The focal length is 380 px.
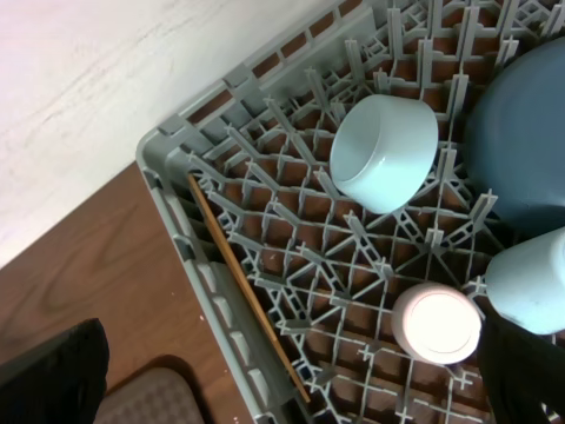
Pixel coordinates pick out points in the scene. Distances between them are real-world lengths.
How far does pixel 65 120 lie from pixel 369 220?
15.01 inches

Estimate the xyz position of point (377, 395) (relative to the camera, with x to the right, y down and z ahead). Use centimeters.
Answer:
(9.4, 18.2, 37.9)

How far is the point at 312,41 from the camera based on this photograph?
1.455ft

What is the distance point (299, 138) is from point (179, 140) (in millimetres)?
149

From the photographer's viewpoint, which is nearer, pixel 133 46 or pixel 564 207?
pixel 564 207

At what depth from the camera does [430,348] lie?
28.7 cm

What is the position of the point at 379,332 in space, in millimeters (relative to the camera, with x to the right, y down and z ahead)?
(100, 124, 393)

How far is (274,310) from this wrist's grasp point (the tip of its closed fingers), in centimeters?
34.2

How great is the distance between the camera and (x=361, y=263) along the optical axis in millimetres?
413

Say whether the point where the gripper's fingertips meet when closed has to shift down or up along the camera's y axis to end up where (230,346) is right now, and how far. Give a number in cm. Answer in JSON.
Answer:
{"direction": "down", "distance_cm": 8.8}

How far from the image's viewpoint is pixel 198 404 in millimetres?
446

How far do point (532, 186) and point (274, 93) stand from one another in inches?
11.80

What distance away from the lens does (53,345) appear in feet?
0.252

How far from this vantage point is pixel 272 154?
0.479 meters

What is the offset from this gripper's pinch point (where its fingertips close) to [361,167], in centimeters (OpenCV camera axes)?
(7.1, -7.4, 24.6)

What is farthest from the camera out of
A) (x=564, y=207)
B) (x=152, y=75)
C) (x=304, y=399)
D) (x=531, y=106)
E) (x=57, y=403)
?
(x=152, y=75)

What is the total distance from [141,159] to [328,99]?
0.789 ft

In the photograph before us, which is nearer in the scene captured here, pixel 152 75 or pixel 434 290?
pixel 434 290

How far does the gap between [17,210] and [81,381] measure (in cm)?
55.2

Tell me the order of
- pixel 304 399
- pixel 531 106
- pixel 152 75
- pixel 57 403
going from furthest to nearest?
1. pixel 152 75
2. pixel 304 399
3. pixel 531 106
4. pixel 57 403

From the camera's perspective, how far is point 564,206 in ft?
0.960

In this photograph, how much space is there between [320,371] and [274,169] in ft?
0.786

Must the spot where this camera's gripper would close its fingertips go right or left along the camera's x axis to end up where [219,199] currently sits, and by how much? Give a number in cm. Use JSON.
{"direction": "left", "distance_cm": 7.8}

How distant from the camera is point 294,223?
0.441 meters

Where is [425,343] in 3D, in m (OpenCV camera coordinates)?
(0.109, 0.100, 0.289)

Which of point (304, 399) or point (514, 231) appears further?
point (304, 399)

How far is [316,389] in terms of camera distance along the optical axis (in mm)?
393
